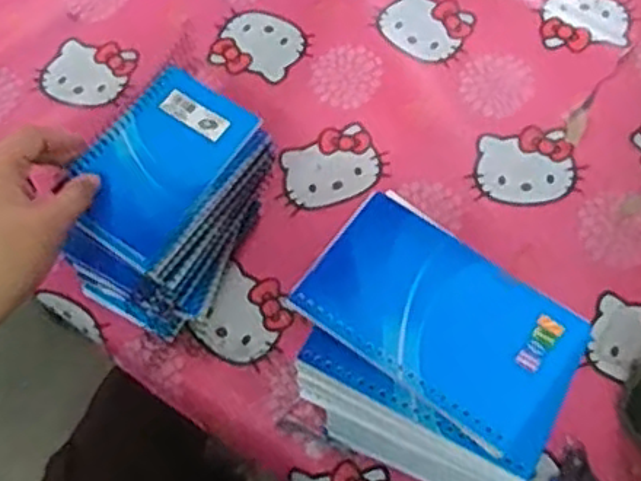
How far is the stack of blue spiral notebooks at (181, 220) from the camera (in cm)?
59.5
